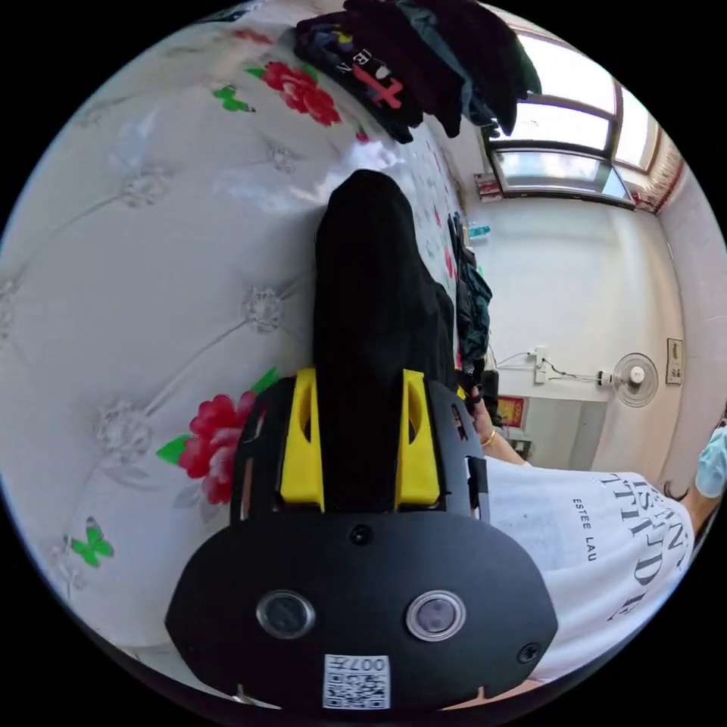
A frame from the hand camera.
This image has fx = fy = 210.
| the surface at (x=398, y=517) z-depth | 0.05 metres |
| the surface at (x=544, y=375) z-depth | 1.80 metres |
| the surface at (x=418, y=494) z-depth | 0.06 metres |
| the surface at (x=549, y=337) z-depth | 1.71 metres |
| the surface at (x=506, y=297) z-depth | 1.96 metres |
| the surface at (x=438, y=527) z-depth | 0.05 metres |
